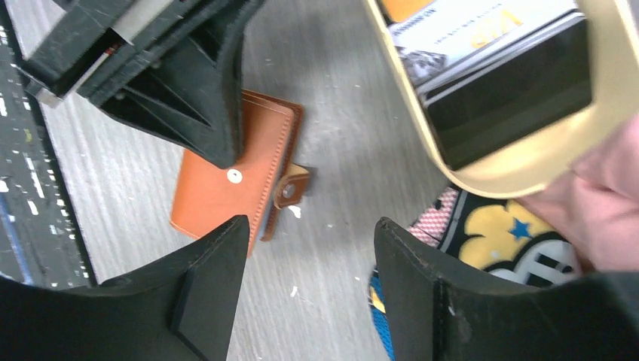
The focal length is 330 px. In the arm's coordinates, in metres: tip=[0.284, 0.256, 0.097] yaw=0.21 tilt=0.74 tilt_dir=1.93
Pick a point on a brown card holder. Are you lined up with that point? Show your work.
Brown card holder: at (258, 187)
Where the gripper would land if lowered straight down: (327, 192)
Gap right in the image: about -0.040 m
Gap up in the image: about 0.008 m
Image right, in the arm's axes = (cos(yaw), sin(yaw)) = (cos(0.21), sin(0.21)) = (0.978, 0.208)
Image up, in the arm's axes = (-sin(yaw), cos(yaw)) = (-0.208, 0.978)
Move = gap right * image right + gap up * image up = -0.040 * (0.978, 0.208) + 0.008 * (-0.208, 0.978) = (-0.041, 0.000) m
New position = tip + move = (0.284, 0.256) + (-0.041, 0.000) = (0.243, 0.256) m
Distance to move = sqrt((-0.041)^2 + 0.000^2) = 0.041 m
Lined up (within 0.02 m)? 0.041 >= 0.02, so no
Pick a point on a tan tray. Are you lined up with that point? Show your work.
Tan tray: at (515, 172)
Where the gripper would land if lowered straight down: (327, 192)
Gap right in the image: about 0.117 m
Gap up in the image: about 0.018 m
Image right, in the arm's axes = (cos(yaw), sin(yaw)) = (cos(0.21), sin(0.21)) = (0.978, 0.208)
Image up, in the arm's axes = (-sin(yaw), cos(yaw)) = (-0.208, 0.978)
Move = gap right * image right + gap up * image up = 0.117 * (0.978, 0.208) + 0.018 * (-0.208, 0.978) = (0.111, 0.042) m
New position = tip + move = (0.284, 0.256) + (0.111, 0.042) = (0.395, 0.298) m
Distance to move = sqrt(0.111^2 + 0.042^2) = 0.119 m
Lined up (within 0.02 m)? 0.119 >= 0.02, so no
